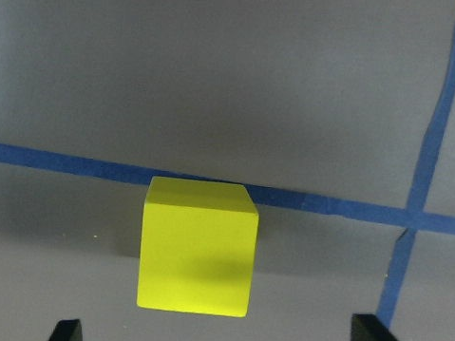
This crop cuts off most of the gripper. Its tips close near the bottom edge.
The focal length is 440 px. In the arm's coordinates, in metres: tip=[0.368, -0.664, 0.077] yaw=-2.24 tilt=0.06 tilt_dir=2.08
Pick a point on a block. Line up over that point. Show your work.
Block: pixel (198, 247)
Spot straight below the gripper: (210, 295)
Offset right in the picture ≈ -0.005 m
Offset up in the picture ≈ 0.021 m
Picture right, in the arm's axes = (cos(yaw), sin(yaw)) = (cos(-2.24), sin(-2.24)) = (-0.620, -0.784)
Picture up, in the arm's axes = (-sin(yaw), cos(yaw)) = (0.784, -0.620)
Move = offset right · picture right + offset up · picture up = -0.005 · (-0.620, -0.784) + 0.021 · (0.784, -0.620) = (0.020, -0.009) m
Target = tip + move = (0.368, -0.664) + (0.020, -0.009) = (0.388, -0.673) m
Length of the move = √(0.020² + (-0.009)²) = 0.022 m
Lined up to begin with (within 0.02 m)? 0.022 ≥ 0.02, so no
